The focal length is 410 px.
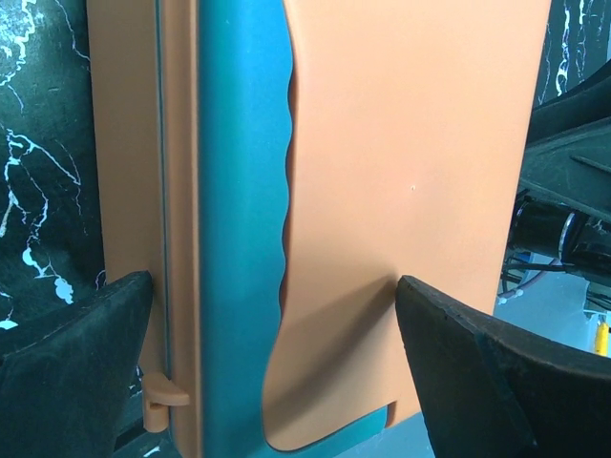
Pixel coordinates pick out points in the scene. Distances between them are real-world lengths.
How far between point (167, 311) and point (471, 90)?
0.424 ft

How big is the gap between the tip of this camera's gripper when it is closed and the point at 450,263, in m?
0.07

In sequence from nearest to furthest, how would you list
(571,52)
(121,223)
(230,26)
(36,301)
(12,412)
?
(12,412) < (230,26) < (121,223) < (36,301) < (571,52)

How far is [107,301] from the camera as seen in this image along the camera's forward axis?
0.11 meters

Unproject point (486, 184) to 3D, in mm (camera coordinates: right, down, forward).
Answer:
(74, -18, 173)

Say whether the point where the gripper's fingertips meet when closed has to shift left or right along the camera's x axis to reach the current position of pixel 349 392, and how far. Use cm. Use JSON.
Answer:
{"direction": "right", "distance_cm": 2.8}

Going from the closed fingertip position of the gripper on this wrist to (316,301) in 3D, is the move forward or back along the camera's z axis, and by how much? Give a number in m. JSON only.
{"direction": "back", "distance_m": 0.021}

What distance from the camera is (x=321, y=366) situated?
135 mm

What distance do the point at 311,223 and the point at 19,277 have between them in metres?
0.18

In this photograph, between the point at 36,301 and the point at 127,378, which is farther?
the point at 36,301

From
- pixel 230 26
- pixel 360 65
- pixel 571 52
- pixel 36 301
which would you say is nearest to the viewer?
pixel 230 26

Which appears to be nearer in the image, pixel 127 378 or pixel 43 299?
pixel 127 378

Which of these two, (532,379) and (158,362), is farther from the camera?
(158,362)

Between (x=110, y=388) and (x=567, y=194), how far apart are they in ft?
0.78

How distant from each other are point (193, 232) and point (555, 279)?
0.67 m

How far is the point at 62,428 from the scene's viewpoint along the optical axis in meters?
0.08

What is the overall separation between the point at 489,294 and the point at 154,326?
5.81 inches

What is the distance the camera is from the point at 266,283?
11.5 centimetres

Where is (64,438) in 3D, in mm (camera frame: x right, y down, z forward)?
(-52, 46, 85)

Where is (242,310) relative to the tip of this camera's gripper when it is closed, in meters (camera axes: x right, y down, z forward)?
(-0.005, 0.003, -0.037)

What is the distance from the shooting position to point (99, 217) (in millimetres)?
228

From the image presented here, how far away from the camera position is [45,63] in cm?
19.6

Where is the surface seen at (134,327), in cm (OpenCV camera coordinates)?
(-5.4, 3.1, 12.7)

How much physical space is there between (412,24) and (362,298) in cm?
8.7

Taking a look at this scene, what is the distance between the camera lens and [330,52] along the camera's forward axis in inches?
4.35

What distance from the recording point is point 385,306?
0.489ft

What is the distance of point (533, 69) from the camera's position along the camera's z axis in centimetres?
17.6
